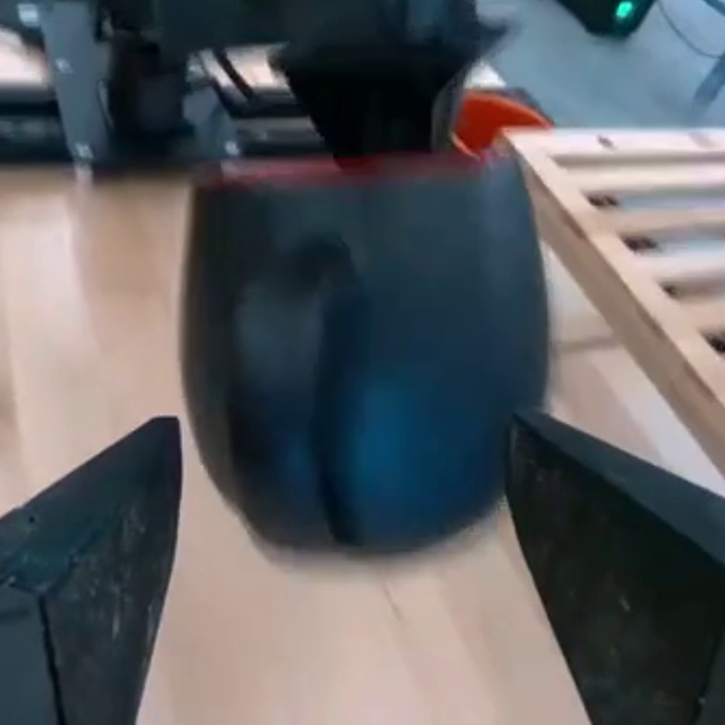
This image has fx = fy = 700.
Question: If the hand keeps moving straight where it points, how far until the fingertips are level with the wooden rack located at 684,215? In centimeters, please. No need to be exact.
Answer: About 22 cm along the axis.

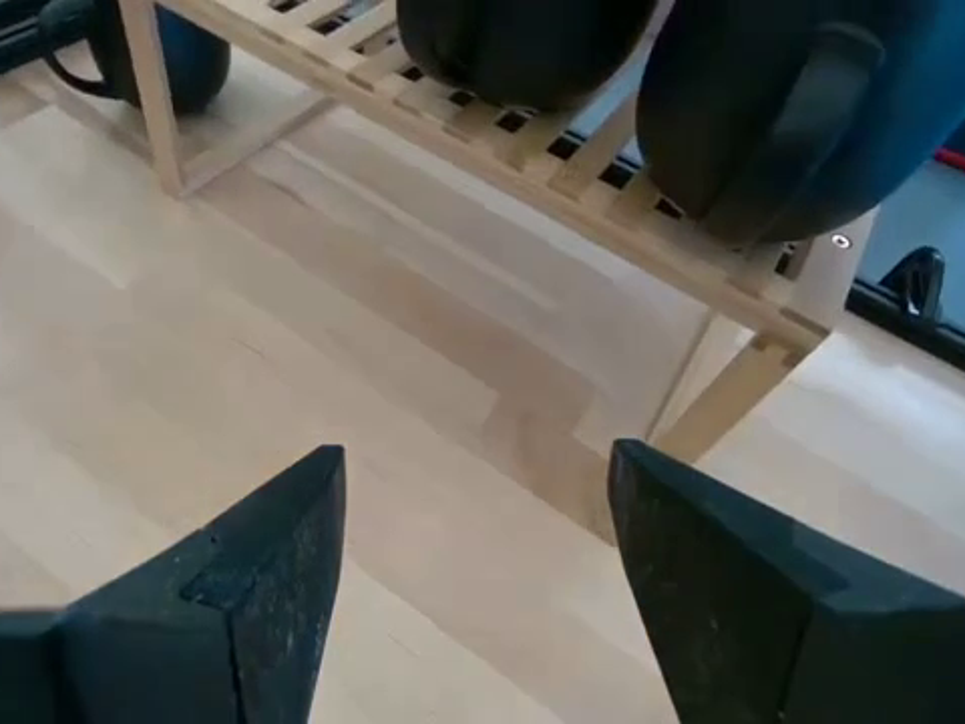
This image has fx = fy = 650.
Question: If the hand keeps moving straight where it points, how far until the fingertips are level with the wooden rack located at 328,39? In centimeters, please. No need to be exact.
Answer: About 25 cm along the axis.

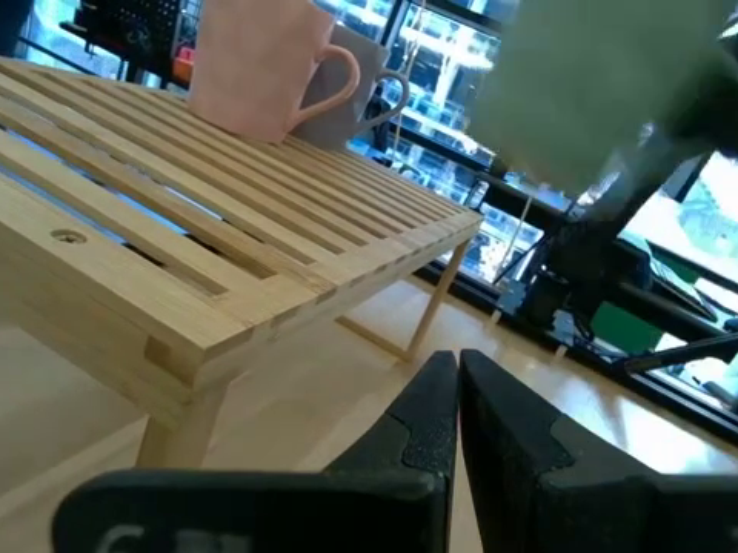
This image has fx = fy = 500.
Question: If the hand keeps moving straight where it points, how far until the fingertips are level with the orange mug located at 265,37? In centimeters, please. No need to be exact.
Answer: About 25 cm along the axis.

